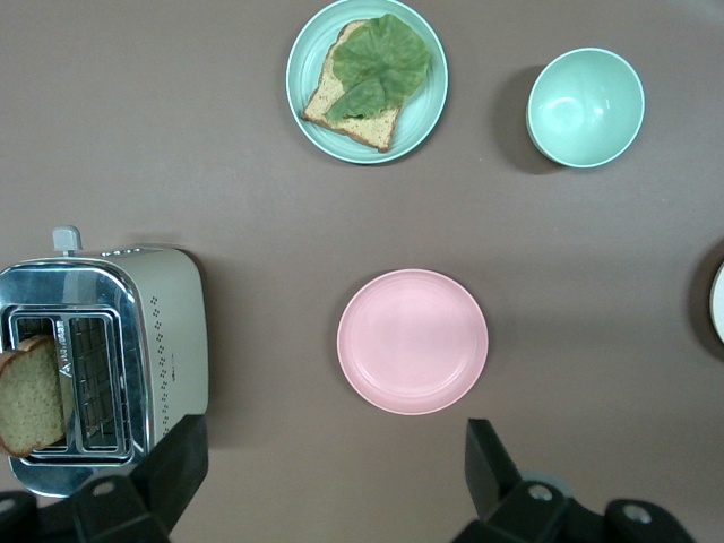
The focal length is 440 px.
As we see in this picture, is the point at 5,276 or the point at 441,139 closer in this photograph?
the point at 5,276

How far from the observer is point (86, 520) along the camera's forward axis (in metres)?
0.10

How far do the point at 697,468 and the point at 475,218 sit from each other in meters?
0.47

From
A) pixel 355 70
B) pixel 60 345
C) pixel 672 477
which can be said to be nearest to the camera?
pixel 60 345

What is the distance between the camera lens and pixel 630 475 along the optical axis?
61.5 centimetres

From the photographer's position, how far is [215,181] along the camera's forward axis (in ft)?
1.90

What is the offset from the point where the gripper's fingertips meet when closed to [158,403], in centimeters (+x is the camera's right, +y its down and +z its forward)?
(-20.6, 7.0, 29.1)

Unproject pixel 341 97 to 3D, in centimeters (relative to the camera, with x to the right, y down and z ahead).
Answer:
(-3.0, -21.8, 53.4)

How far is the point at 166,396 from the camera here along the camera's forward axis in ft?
1.55

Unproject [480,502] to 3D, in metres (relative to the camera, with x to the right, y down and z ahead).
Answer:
(0.034, 0.068, 0.131)

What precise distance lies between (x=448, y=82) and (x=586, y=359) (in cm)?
41.4

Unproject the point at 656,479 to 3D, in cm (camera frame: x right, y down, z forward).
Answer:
(41.2, 28.7, 61.5)

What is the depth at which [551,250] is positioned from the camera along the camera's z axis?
1.908 ft

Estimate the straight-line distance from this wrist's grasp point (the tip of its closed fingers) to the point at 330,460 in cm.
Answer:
50.1

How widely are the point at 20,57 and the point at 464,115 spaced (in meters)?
0.58

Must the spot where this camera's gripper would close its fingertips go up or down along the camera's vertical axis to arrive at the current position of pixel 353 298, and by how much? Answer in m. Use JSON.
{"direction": "up", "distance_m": 0.034}

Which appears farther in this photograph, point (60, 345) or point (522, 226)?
point (522, 226)

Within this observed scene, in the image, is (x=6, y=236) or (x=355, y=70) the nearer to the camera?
(x=355, y=70)

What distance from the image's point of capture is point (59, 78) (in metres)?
0.57

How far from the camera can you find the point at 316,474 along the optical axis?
2.048 ft

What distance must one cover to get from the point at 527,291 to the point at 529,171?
6.23 inches

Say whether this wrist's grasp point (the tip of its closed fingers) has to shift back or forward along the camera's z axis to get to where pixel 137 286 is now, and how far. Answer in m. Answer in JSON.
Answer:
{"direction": "forward", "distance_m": 0.268}

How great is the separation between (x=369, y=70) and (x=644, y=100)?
1.076 feet

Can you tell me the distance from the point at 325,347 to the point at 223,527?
12.25 inches

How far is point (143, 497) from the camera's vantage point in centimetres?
11.4

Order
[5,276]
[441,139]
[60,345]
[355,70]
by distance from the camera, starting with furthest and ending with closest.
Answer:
1. [441,139]
2. [355,70]
3. [60,345]
4. [5,276]

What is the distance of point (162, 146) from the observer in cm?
57.5
